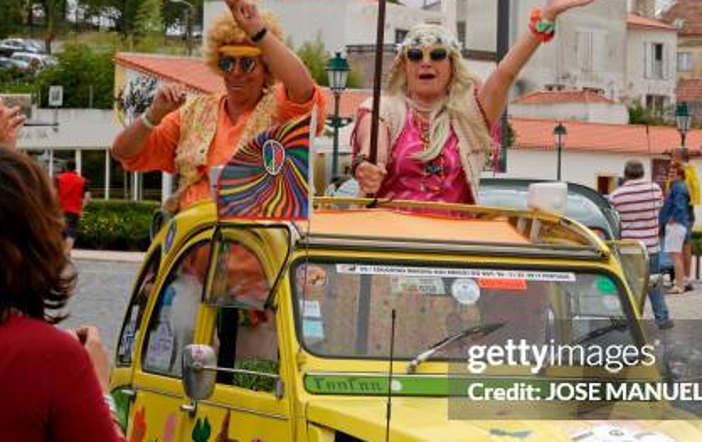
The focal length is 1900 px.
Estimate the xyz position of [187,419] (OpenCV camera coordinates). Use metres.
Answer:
(-0.57, 0.69, 6.62)

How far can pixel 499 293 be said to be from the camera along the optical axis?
21.0ft

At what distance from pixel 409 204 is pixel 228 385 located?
1.02m

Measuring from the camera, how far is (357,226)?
658 cm

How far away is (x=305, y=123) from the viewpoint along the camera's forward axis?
20.8 feet

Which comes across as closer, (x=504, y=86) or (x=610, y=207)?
(x=504, y=86)

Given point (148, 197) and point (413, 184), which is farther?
point (148, 197)

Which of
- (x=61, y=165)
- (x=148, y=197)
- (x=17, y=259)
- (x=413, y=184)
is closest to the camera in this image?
(x=17, y=259)

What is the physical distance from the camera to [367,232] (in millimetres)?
6508

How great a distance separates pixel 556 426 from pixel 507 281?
95 centimetres

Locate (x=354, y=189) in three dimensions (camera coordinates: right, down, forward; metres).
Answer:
(0.03, -0.26, 15.38)

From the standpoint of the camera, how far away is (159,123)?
790 centimetres

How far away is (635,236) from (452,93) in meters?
13.3

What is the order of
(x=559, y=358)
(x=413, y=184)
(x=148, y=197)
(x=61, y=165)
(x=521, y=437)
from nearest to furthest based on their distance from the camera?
(x=521, y=437) → (x=559, y=358) → (x=413, y=184) → (x=61, y=165) → (x=148, y=197)

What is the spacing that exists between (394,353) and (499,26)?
2193 cm

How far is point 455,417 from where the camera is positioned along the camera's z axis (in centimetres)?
575

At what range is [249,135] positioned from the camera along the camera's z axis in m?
7.61

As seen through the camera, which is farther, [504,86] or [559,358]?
[504,86]

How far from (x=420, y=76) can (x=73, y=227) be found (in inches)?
926

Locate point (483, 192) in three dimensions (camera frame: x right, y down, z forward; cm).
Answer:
(106, -23, 1518)

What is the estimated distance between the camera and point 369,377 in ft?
19.8

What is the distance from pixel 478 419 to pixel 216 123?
247 cm

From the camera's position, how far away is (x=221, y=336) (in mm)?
6599
